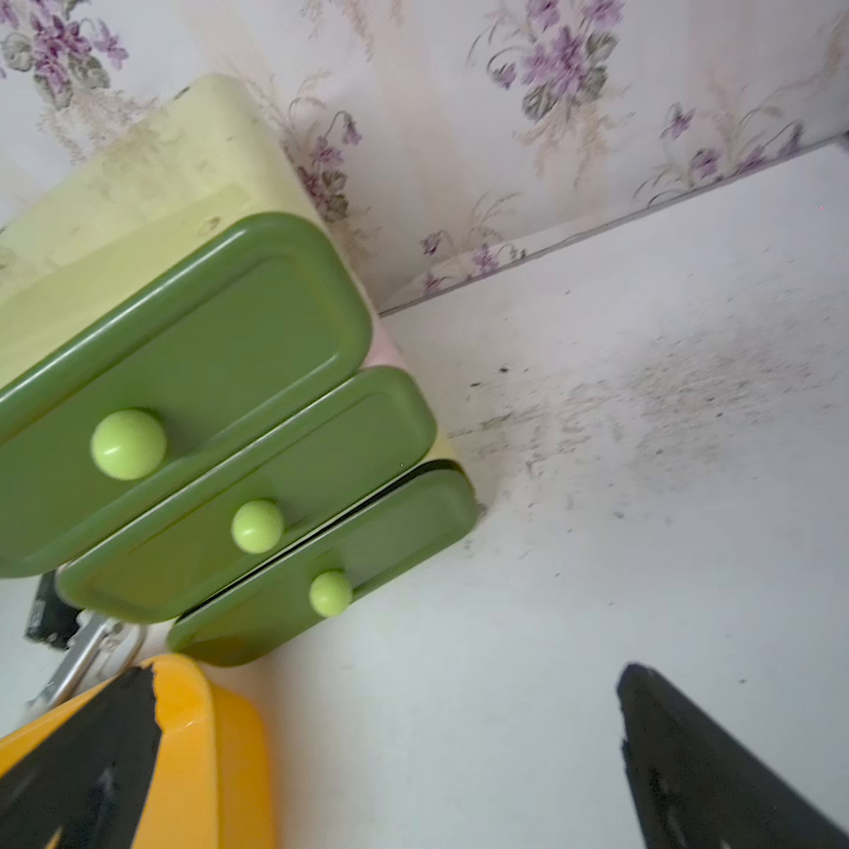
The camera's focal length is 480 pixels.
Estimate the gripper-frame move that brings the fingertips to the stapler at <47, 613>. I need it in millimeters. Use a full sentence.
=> The hand-frame displacement from the fingertips to the stapler at <47, 613> is 276 mm to the left, 220 mm down and 220 mm forward.
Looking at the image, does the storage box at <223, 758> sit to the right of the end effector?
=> No
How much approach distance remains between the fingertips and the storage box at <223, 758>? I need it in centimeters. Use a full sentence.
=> The gripper's remaining advance to be level with the storage box at <223, 758> is 7.7 cm.
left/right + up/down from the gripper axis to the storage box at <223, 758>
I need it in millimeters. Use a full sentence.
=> The sideways and vertical offset from the gripper's axis to the storage box at <223, 758> is 77 mm to the left and 156 mm down.
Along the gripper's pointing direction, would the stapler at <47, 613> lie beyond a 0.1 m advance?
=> Yes
